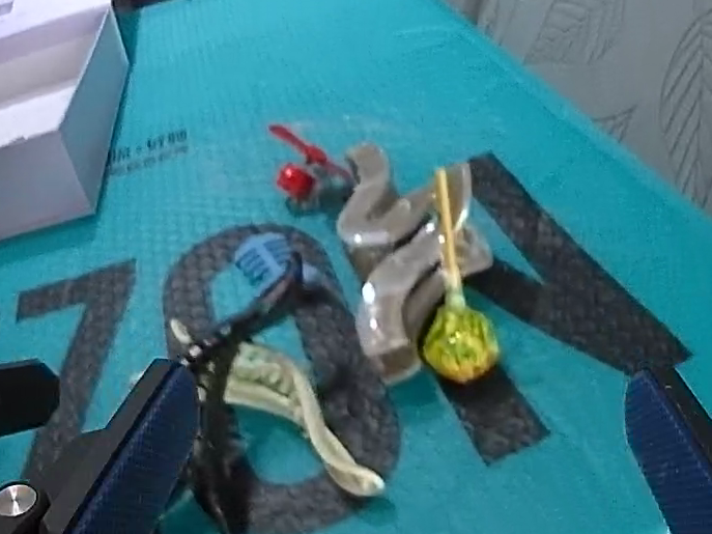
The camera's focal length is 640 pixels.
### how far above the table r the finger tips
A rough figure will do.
0.09m

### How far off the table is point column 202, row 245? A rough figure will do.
0.00m

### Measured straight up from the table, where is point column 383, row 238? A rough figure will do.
0.03m

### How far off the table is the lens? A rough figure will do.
0.19m

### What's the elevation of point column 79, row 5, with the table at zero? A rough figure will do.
0.07m

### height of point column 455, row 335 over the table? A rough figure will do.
0.02m

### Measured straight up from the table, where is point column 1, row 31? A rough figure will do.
0.07m

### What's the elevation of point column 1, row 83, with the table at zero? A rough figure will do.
0.03m

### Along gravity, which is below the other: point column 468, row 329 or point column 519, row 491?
point column 519, row 491

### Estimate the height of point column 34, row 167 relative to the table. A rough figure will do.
0.04m

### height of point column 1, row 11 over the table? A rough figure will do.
0.08m

